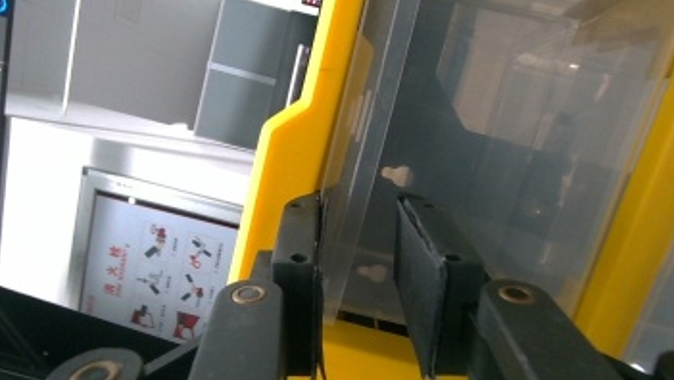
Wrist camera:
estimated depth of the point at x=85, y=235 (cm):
130.2
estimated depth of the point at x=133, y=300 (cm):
132.6
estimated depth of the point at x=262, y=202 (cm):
10.7
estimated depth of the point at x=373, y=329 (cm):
10.7
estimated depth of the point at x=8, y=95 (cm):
147.0
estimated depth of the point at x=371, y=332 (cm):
10.3
